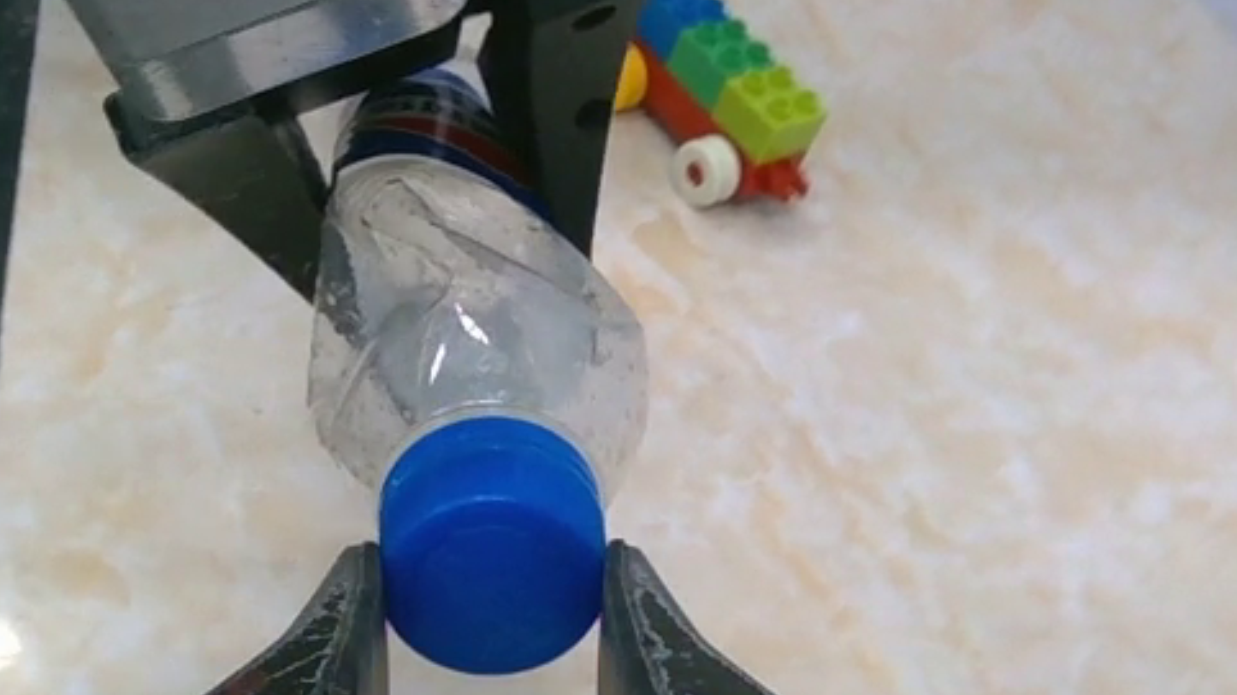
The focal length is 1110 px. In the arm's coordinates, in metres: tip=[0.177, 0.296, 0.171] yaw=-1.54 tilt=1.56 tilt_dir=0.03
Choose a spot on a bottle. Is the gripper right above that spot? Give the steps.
Bottle: at (476, 370)
Where the gripper would land: (504, 580)
Offset right in the image ≈ -0.007 m
Offset up in the image ≈ 0.031 m
Image right, in the arm's axes = (cos(yaw), sin(yaw)) = (cos(-1.54), sin(-1.54)) = (0.031, -1.000)
Image up, in the arm's axes = (-sin(yaw), cos(yaw)) = (1.000, 0.031)
Move = offset right × image right + offset up × image up = -0.007 × (0.031, -1.000) + 0.031 × (1.000, 0.031) = (0.031, 0.008) m
Goal = tip + move = (0.177, 0.296) + (0.031, 0.008) = (0.208, 0.304) m
Distance to move = √(0.031² + 0.008²) = 0.032 m
Lined up (within 0.02 m)? 0.032 ≥ 0.02, so no
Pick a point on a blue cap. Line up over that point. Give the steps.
Blue cap: at (491, 503)
Where the gripper would land: (504, 580)
Offset right in the image ≈ -0.006 m
Offset up in the image ≈ 0.000 m
Image right, in the arm's axes = (cos(yaw), sin(yaw)) = (cos(-1.54), sin(-1.54)) = (0.031, -1.000)
Image up, in the arm's axes = (-sin(yaw), cos(yaw)) = (1.000, 0.031)
Move = offset right × image right + offset up × image up = -0.006 × (0.031, -1.000) + 0.000 × (1.000, 0.031) = (0.000, 0.006) m
Goal = tip + move = (0.177, 0.296) + (0.000, 0.006) = (0.177, 0.302) m
Distance to move = √(0.000² + 0.006²) = 0.006 m
Lined up already (within 0.02 m)? 0.006 < 0.02, so yes
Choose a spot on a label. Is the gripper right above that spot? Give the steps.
Label: at (424, 114)
Where the gripper would land: (504, 580)
Offset right in the image ≈ -0.017 m
Offset up in the image ≈ 0.098 m
Image right, in the arm's axes = (cos(yaw), sin(yaw)) = (cos(-1.54), sin(-1.54)) = (0.031, -1.000)
Image up, in the arm's axes = (-sin(yaw), cos(yaw)) = (1.000, 0.031)
Move = offset right × image right + offset up × image up = -0.017 × (0.031, -1.000) + 0.098 × (1.000, 0.031) = (0.097, 0.020) m
Goal = tip + move = (0.177, 0.296) + (0.097, 0.020) = (0.274, 0.316) m
Distance to move = √(0.097² + 0.020²) = 0.099 m
Lined up (within 0.02 m)? 0.099 ≥ 0.02, so no
